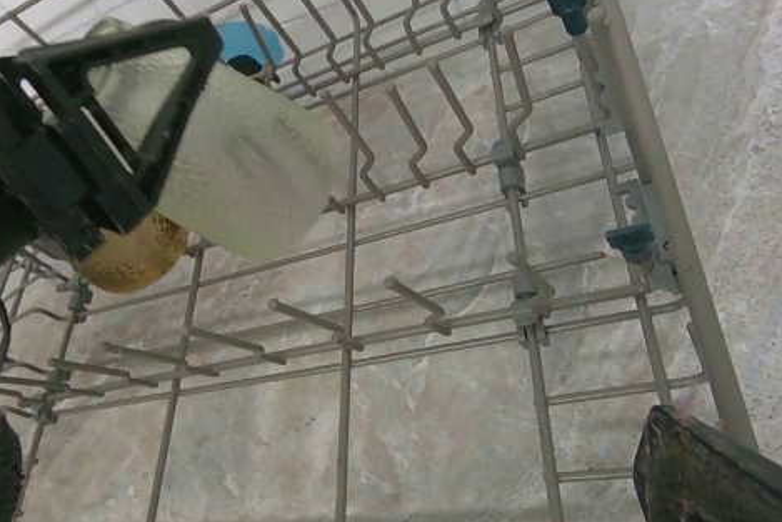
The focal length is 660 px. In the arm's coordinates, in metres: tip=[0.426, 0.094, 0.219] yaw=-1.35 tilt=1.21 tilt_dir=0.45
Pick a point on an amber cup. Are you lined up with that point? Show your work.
Amber cup: pixel (130, 252)
Going straight down, the gripper lands: below the image
Error right in the image: about -0.191 m
Error up in the image: about 0.175 m
Image right, in the arm's axes = (cos(yaw), sin(yaw)) = (cos(-1.35), sin(-1.35)) = (0.219, -0.976)
Image up, in the arm's axes = (-sin(yaw), cos(yaw)) = (0.976, 0.219)
Move = error right * image right + error up * image up = -0.191 * (0.219, -0.976) + 0.175 * (0.976, 0.219) = (0.129, 0.225) m
New position = tip + move = (0.426, 0.094) + (0.129, 0.225) = (0.555, 0.319) m
Length of the move = sqrt(0.129^2 + 0.225^2) = 0.259 m
Lined up (within 0.02 m)? 0.259 >= 0.02, so no
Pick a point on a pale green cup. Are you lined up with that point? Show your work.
Pale green cup: pixel (249, 164)
Going straight down, the gripper lands: below the image
Error right in the image: about -0.088 m
Error up in the image: about 0.166 m
Image right, in the arm's axes = (cos(yaw), sin(yaw)) = (cos(-1.35), sin(-1.35)) = (0.219, -0.976)
Image up, in the arm's axes = (-sin(yaw), cos(yaw)) = (0.976, 0.219)
Move = error right * image right + error up * image up = -0.088 * (0.219, -0.976) + 0.166 * (0.976, 0.219) = (0.143, 0.122) m
New position = tip + move = (0.426, 0.094) + (0.143, 0.122) = (0.569, 0.216) m
Length of the move = sqrt(0.143^2 + 0.122^2) = 0.188 m
Lined up (within 0.02 m)? 0.188 >= 0.02, so no
